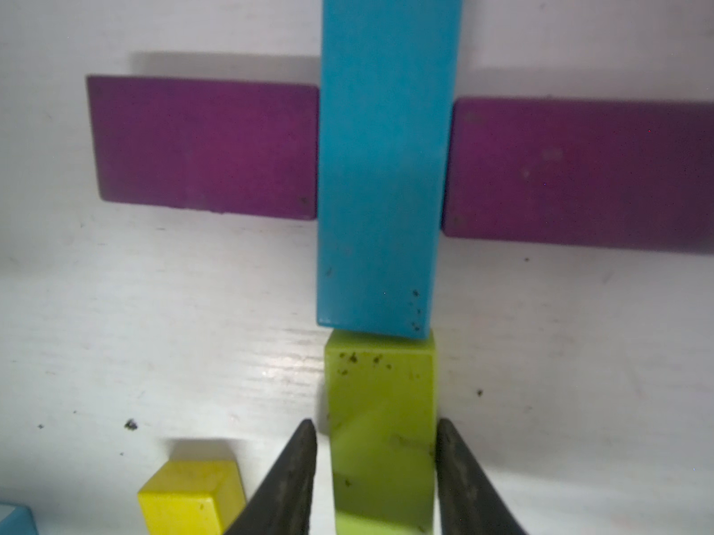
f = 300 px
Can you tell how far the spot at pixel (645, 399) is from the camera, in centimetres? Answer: About 8.1 cm.
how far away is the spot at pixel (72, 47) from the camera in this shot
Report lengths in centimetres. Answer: About 8.3 cm.
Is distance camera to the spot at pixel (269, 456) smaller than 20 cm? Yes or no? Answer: Yes.
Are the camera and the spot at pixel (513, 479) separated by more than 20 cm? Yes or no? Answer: No.
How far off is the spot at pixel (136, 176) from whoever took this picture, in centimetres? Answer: About 7.5 cm.
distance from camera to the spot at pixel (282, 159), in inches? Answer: About 2.7 in.
